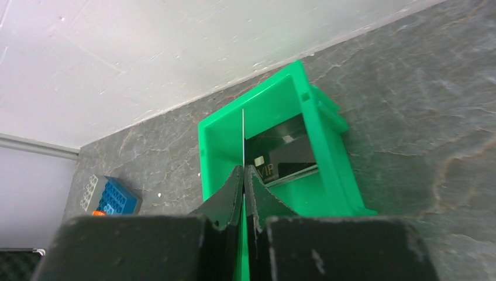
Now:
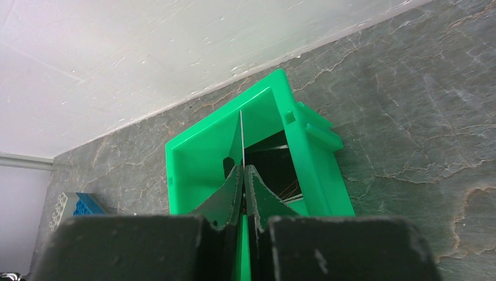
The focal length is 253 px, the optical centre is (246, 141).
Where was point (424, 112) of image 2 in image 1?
[415, 99]
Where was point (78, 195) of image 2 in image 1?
[106, 177]
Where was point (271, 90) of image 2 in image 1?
[290, 76]
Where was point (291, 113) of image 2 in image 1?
[306, 93]
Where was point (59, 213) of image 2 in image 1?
[90, 193]
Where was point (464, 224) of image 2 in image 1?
[444, 186]
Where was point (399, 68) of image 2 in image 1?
[397, 63]
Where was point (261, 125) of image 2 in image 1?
[280, 108]
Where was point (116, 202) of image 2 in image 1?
[141, 184]
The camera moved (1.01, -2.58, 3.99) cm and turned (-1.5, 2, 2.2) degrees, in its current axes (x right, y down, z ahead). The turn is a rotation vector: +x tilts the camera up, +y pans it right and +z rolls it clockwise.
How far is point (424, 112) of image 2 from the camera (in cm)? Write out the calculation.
Match in image 1: (415, 99)
Lens distortion: small
With the camera's turn undone = (415, 99) rotated by (1.5, -2, -2.2) degrees = (401, 87)
Parallax in y = 87 - 112 = -25 px
Pixels from centre = 87 - 141 = -54 px
Depth = (focal length × move down - pixels from centre × move ahead) / parallax = (253 × (-2.58) - (-54) × 3.99) / (-25) = (-652.74 - (-215.46)) / (-25) = -437.28 / (-25) = 17.5 cm
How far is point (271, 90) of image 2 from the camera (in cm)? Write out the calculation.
Match in image 1: (290, 76)
Lens distortion: small
With the camera's turn undone = (290, 76) rotated by (1.5, -2, -2.2) degrees = (279, 68)
Parallax in y = 68 - 90 = -22 px
Pixels from centre = 68 - 141 = -73 px
Depth = (focal length × move down - pixels from centre × move ahead) / parallax = (253 × (-2.58) - (-73) × 3.99) / (-22) = (-652.74 - (-291.27)) / (-22) = -361.47 / (-22) = 16.4 cm
